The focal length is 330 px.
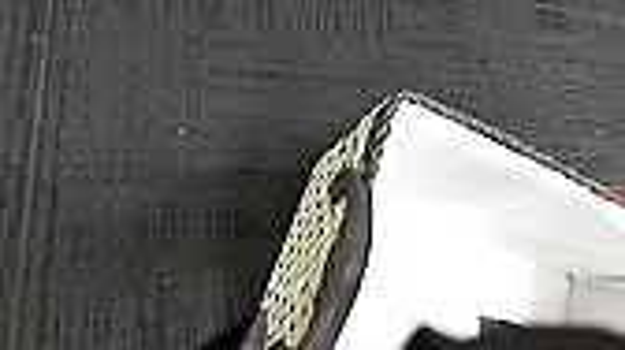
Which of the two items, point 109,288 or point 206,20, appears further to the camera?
point 206,20

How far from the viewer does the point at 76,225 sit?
0.316m

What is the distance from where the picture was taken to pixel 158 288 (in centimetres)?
32.3

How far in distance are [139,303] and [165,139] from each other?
0.546ft

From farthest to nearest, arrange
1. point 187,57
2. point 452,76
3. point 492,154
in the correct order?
point 452,76, point 187,57, point 492,154

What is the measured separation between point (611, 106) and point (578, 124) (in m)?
0.099

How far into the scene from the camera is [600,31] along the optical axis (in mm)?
608

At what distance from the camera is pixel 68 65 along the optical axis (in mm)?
346

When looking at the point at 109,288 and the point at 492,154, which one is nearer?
the point at 492,154

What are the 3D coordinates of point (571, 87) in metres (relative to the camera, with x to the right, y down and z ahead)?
(0.439, -0.162, 0.553)

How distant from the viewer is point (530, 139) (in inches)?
19.75

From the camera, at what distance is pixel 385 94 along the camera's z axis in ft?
1.467

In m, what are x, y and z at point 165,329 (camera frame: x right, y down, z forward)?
(-0.137, 0.139, 0.318)

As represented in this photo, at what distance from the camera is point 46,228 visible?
309 millimetres

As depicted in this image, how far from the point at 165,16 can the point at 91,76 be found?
10.9 centimetres

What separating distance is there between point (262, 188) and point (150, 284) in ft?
0.482

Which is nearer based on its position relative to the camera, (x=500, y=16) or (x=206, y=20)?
(x=206, y=20)

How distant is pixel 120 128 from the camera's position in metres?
0.346

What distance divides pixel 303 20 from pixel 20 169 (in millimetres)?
356

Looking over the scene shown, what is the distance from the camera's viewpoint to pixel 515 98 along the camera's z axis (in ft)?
1.680

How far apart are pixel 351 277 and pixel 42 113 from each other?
353mm

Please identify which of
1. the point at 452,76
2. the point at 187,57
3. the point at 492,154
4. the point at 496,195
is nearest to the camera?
the point at 492,154

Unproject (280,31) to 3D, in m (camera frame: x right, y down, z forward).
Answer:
(-0.035, -0.195, 0.425)
